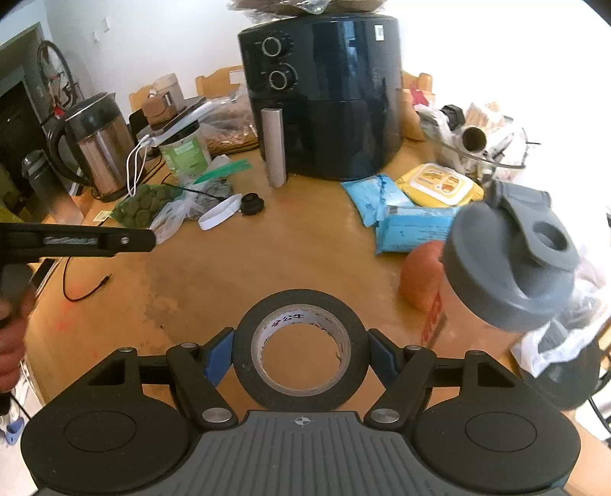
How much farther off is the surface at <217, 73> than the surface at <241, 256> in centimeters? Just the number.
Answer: 40
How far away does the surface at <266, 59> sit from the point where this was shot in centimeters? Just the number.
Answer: 34
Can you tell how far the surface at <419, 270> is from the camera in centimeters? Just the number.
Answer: 28
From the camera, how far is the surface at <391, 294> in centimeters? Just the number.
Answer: 32
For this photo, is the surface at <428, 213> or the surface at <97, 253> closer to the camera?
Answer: surface at <97, 253>
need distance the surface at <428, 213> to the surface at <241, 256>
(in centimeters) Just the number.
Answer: 26
